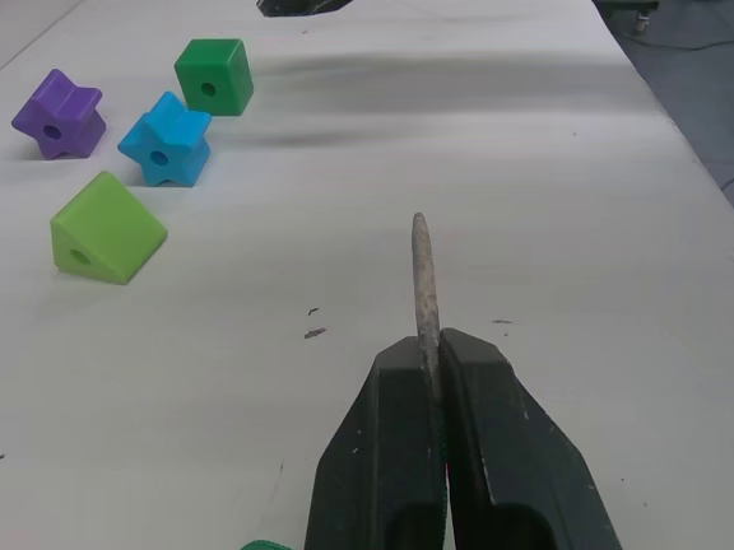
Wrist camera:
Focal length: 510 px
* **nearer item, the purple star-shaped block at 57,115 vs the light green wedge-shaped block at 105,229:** The light green wedge-shaped block
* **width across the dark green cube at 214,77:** 0.038 meters
